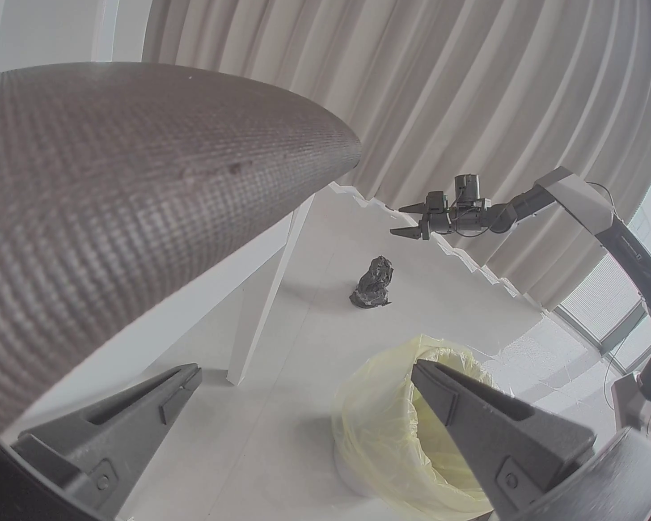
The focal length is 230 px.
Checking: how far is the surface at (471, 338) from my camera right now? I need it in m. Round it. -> 0.74 m
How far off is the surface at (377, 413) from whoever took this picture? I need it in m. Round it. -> 0.25 m
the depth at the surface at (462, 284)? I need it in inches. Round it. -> 39 in
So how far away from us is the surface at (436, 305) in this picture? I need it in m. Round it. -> 0.80 m
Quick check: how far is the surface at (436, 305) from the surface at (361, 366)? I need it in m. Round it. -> 0.42 m
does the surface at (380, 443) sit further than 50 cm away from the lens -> no
